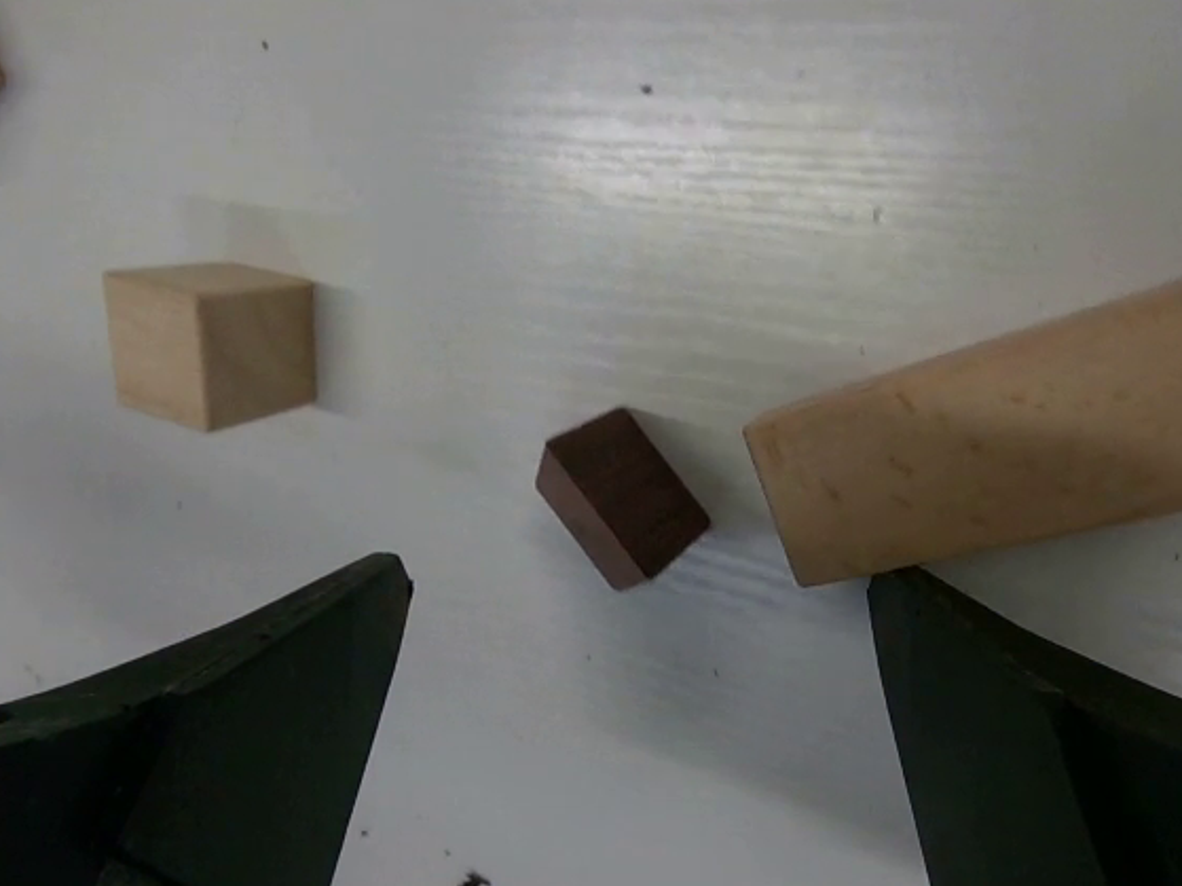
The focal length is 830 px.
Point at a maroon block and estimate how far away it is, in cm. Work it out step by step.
Location: (622, 500)
Edge pixels: (569, 432), (669, 563)
Size in pixels = sqrt((669 - 569)^2 + (563 - 432)^2) = 165 px
Actual size ≈ 2.9 cm
Depth = focal length * actual size / size in pixels = 830 * 2.9 / 165 = 14.6 cm
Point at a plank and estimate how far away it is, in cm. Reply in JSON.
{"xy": [1051, 423], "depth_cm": 12.0}
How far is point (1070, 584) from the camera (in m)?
0.14
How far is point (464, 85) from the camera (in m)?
0.16
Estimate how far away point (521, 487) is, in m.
0.18
